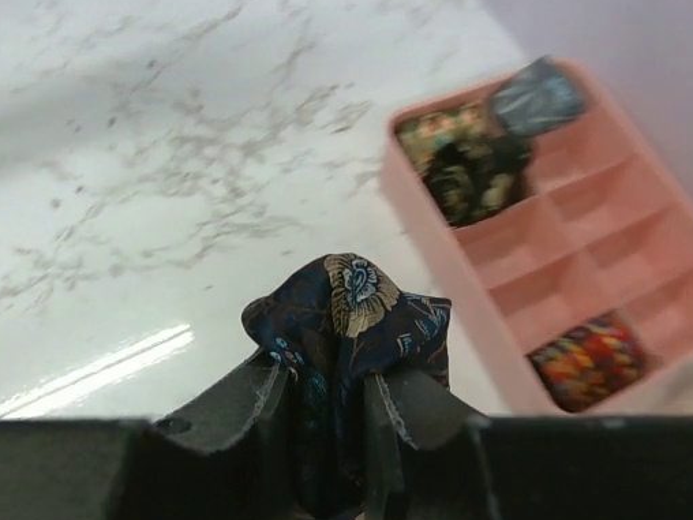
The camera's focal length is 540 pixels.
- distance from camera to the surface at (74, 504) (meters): 0.033
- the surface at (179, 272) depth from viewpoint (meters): 0.489
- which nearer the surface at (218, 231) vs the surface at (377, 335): surface at (377, 335)
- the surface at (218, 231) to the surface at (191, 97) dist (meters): 0.163
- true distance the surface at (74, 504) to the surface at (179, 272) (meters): 0.477
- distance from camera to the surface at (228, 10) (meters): 0.621
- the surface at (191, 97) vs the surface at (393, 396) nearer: surface at (393, 396)
